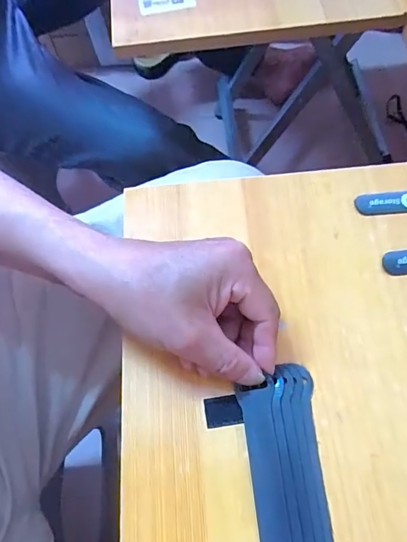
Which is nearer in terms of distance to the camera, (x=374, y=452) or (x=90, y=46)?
(x=374, y=452)

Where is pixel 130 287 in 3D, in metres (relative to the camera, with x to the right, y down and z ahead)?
(-0.040, 0.011, 0.239)

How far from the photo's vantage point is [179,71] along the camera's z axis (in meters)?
1.146

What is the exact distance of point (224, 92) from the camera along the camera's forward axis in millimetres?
1072

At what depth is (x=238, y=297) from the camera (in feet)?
0.812

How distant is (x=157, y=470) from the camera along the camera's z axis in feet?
0.858

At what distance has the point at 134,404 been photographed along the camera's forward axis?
27.3 cm

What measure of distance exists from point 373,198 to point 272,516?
248 mm

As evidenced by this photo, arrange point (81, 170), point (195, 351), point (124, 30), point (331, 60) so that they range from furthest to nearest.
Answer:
1. point (331, 60)
2. point (81, 170)
3. point (124, 30)
4. point (195, 351)

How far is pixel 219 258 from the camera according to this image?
0.242 meters

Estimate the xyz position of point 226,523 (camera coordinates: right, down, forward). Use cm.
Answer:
(1.4, 15.5, 24.4)

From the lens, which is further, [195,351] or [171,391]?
[171,391]

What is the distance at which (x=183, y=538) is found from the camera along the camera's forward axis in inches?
9.57

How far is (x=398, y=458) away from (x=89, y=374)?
0.282 m

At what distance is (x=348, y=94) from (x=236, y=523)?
3.482ft

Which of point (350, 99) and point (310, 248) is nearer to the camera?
point (310, 248)

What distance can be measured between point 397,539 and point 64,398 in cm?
30.5

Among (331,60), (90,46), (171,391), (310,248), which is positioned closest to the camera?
(171,391)

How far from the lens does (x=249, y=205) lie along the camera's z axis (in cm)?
34.6

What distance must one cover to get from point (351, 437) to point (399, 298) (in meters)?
0.110

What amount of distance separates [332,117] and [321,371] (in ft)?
3.240

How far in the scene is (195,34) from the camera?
0.443 m

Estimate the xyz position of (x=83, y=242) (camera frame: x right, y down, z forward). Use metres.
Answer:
(-0.071, -0.015, 0.259)
